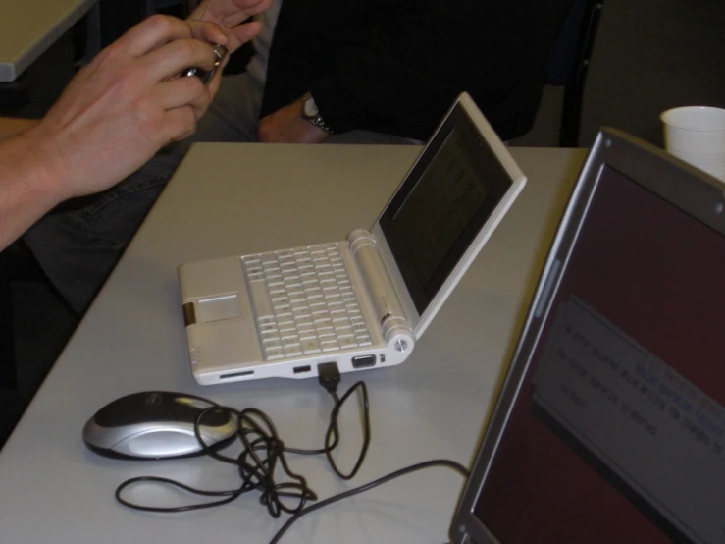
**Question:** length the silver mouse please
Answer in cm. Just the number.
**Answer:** 10.1

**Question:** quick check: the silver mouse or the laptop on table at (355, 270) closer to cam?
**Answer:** silver mouse

